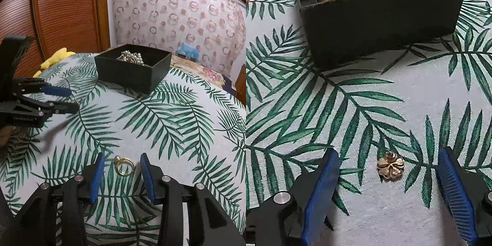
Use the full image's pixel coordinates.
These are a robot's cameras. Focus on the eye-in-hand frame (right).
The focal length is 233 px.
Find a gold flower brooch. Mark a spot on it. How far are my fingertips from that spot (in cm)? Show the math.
Where the fingertips would meet: at (389, 155), depth ~ 13.1 cm
Gold flower brooch: at (390, 167), depth ~ 12.9 cm
Forward = object depth - fingertip depth = 12.9 - 13.1 = -0.2 cm
Right of the fingertips ~ 0.1 cm
Down from the fingertips ~ 0.7 cm
Straight-line distance = sqrt(forward**2 + right**2 + down**2) = sqrt((-0.2)**2 + 0.1**2 + 0.7**2) = 0.7 cm
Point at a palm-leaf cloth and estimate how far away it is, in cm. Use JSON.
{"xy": [466, 102], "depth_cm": 16.1}
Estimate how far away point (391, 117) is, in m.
0.15
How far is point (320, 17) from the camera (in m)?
0.14
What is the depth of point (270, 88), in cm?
16.1
